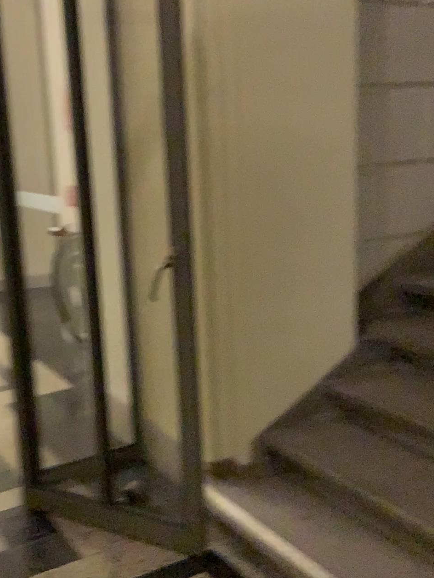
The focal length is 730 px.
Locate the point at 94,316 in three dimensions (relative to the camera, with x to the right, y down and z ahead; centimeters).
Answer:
(-43, 10, 254)

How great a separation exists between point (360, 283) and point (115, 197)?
119cm

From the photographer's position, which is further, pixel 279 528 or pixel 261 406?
pixel 261 406

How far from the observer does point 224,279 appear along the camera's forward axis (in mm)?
2614

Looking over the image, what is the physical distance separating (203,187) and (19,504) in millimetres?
1461

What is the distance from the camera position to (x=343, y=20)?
2.67 metres

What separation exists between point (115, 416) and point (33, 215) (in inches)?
77.2

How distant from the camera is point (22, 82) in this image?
182 inches

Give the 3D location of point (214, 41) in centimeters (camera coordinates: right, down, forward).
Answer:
(-1, -84, 245)

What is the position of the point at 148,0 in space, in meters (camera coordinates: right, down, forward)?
(-0.25, -1.08, 2.68)

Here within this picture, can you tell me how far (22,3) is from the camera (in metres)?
4.59

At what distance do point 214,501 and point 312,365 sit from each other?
0.67 m

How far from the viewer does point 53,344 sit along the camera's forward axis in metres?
4.56

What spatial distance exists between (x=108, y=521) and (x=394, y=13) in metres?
2.46

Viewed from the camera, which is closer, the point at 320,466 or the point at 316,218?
the point at 320,466

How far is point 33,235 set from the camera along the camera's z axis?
4827mm

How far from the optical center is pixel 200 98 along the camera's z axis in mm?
2500

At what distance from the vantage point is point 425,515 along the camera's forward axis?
223 cm

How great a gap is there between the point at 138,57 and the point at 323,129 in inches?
29.5

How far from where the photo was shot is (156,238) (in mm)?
2702
